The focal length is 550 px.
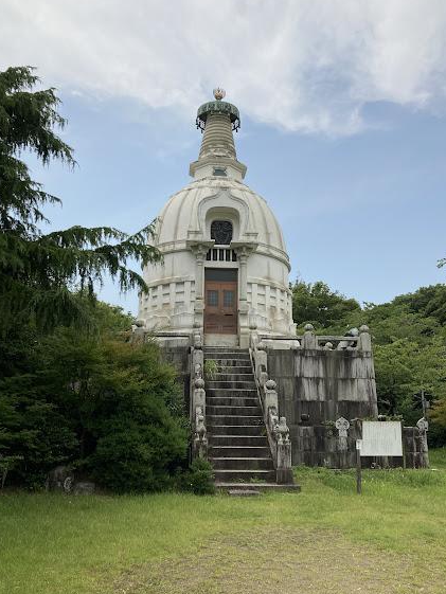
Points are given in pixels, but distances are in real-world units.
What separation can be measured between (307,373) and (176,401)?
171 inches

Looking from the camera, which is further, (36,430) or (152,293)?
(152,293)

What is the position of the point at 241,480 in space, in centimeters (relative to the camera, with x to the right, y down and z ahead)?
(40, 405, 1216)

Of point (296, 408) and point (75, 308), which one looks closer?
point (75, 308)

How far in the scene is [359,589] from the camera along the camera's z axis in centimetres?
591

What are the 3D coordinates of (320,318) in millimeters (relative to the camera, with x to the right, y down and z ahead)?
(6615, 1440, 37358)

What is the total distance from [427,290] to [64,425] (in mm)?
33371

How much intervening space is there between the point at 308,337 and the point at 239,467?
5.33 m

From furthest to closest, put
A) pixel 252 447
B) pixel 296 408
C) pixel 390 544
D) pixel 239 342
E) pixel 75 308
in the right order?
pixel 239 342 > pixel 296 408 > pixel 252 447 > pixel 75 308 > pixel 390 544

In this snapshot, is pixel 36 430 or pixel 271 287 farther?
pixel 271 287

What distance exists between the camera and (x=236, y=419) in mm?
14208

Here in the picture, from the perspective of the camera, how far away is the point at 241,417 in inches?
560

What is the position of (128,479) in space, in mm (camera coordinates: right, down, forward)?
(-1894, 3662, 11061)

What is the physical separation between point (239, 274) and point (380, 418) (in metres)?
7.75

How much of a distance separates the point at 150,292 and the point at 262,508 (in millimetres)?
12742

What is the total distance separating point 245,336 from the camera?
783 inches

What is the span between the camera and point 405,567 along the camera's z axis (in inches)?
264

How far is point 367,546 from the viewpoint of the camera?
300 inches

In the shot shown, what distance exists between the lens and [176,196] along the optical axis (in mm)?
23342

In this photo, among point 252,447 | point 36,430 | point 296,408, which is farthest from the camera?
point 296,408

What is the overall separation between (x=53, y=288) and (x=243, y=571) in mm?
5399

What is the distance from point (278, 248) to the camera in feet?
73.7

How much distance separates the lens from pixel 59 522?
8.39m
